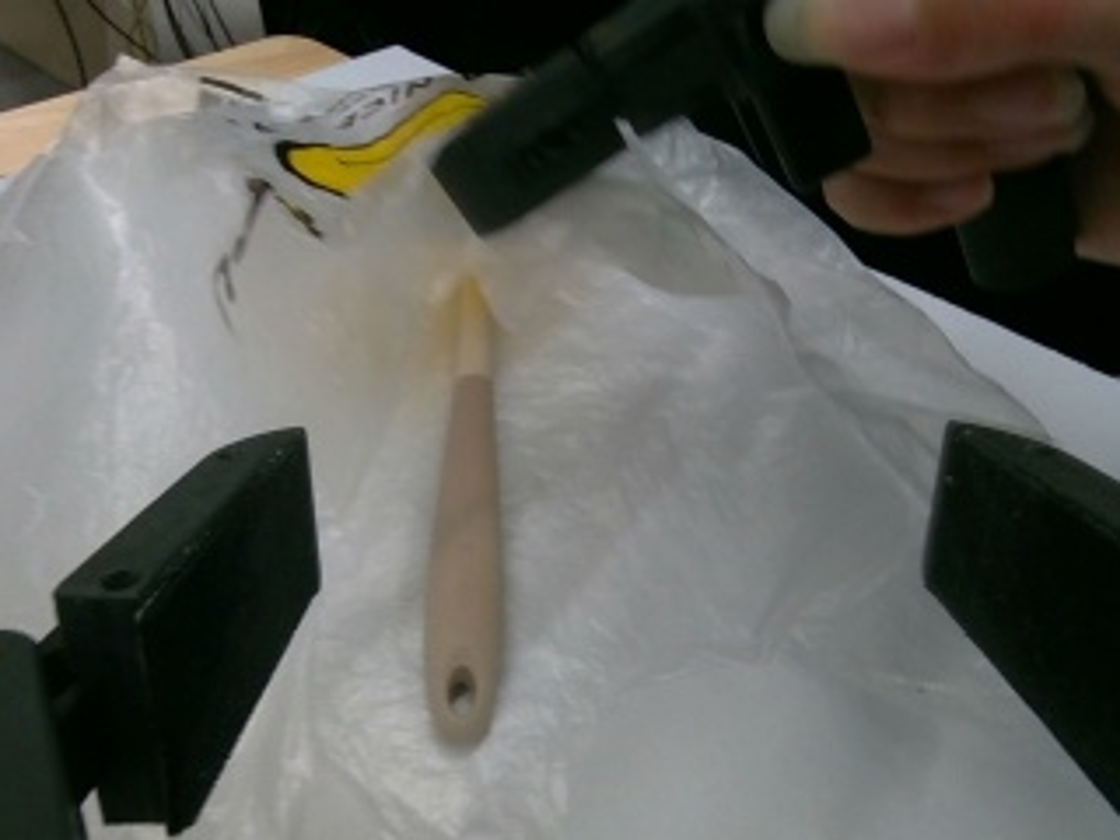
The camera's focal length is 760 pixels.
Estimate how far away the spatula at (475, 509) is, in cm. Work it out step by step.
Actual span ≈ 2.1 cm
Opposite edges: (435, 509), (498, 509)
Span in the image = 498 - 435 = 63 px
Depth = focal length · actual span / span in the image = 760 · 2.1 / 63 = 25.3 cm
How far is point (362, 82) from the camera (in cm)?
46.7
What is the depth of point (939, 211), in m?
0.17
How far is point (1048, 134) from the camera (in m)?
0.16
